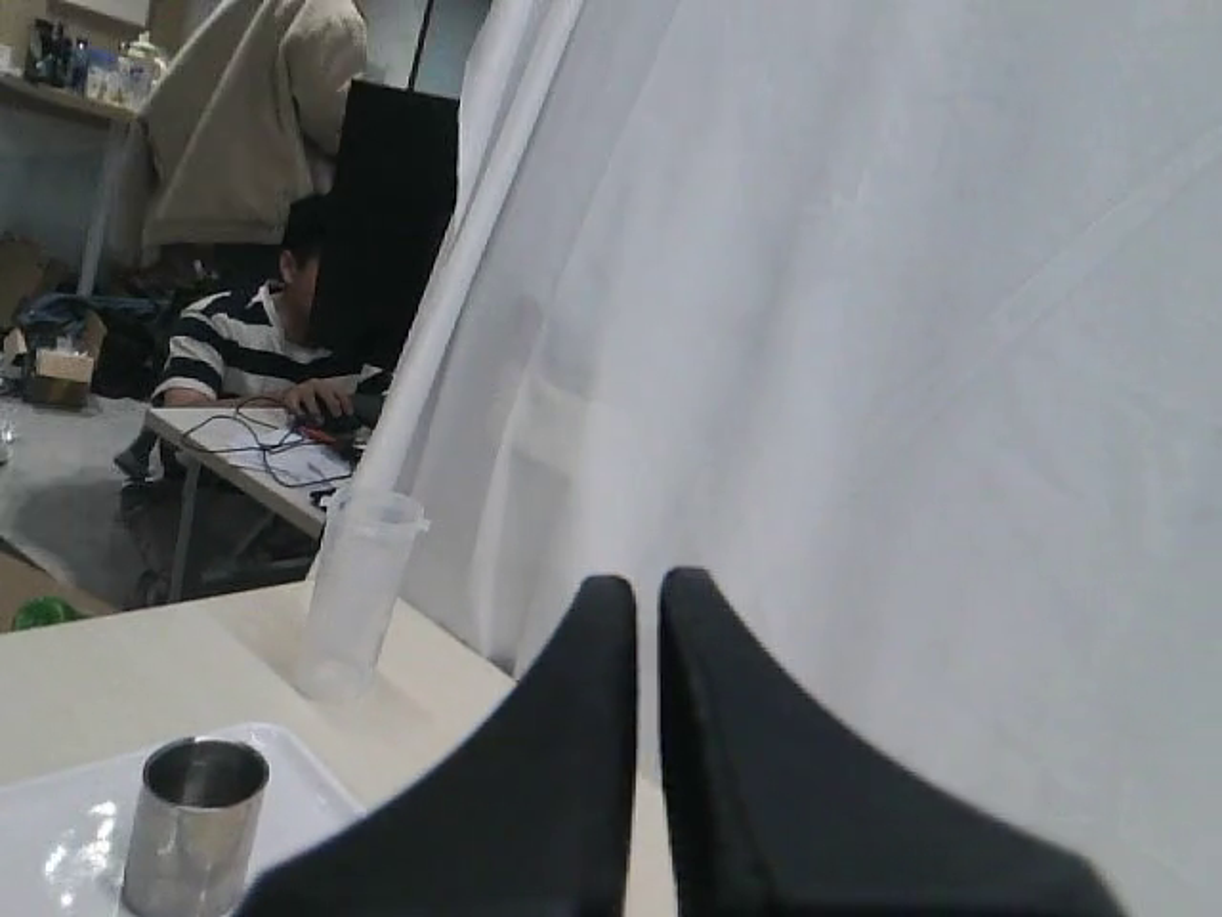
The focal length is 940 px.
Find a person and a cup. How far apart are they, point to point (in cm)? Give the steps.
Person: pixel (249, 344), depth ≈ 191.2 cm
Cup: pixel (191, 824), depth ≈ 53.8 cm
Difference in the image plane ≈ 62.1 cm
Depth difference = 191.2 - 53.8 = 137.4 cm
Distance = √(difference in the image plane² + depth difference²) = √(62.1² + 137.4²) = 150.8 cm
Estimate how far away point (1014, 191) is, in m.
0.665
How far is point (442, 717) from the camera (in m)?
0.849
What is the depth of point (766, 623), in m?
0.780
